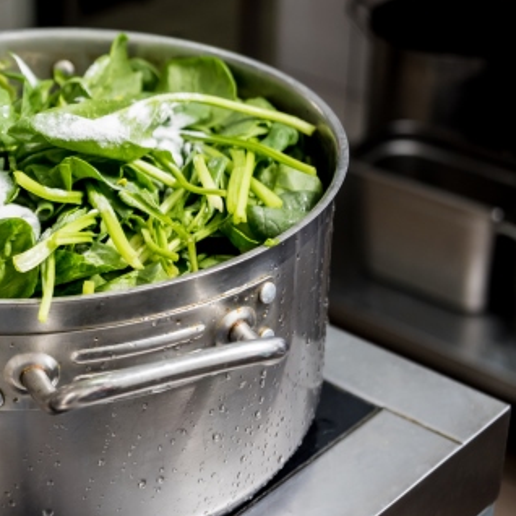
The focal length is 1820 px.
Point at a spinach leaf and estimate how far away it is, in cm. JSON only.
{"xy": [99, 130], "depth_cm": 90.1}
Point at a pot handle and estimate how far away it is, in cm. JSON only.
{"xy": [153, 372], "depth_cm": 79.8}
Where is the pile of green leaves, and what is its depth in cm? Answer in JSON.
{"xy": [26, 171], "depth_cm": 92.4}
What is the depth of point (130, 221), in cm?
90.2
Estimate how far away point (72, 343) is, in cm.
81.3
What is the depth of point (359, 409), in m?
0.985
